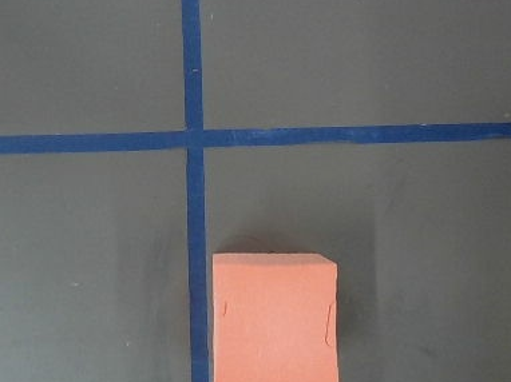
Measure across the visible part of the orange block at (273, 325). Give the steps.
Actual size ≈ 5.7 cm
Edges: (213, 325), (336, 325)
Size in pixels = 336 − 213 = 123 px
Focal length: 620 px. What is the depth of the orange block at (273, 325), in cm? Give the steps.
Depth = focal length × actual size / size in pixels = 620 × 5.7 / 123 = 28.7 cm
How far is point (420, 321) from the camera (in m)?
0.350
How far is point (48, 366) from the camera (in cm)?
34.3
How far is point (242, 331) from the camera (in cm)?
28.7
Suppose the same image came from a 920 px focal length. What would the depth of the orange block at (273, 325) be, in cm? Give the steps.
Depth = focal length × actual size / size in pixels = 920 × 5.7 / 123 = 42.6 cm
